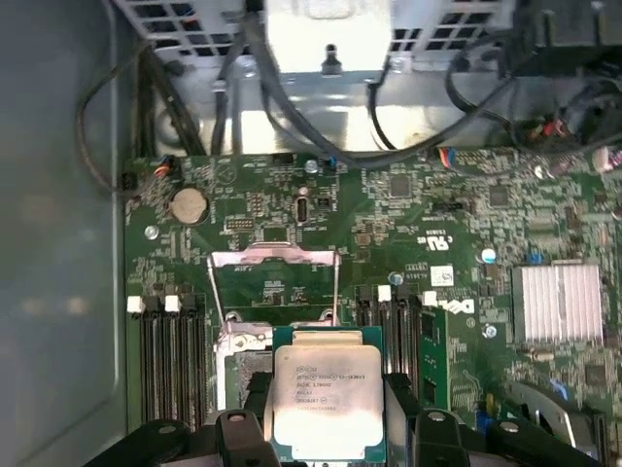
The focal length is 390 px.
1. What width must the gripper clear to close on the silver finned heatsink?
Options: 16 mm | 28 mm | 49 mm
49 mm
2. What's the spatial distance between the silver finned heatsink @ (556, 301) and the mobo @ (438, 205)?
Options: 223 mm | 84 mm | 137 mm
84 mm
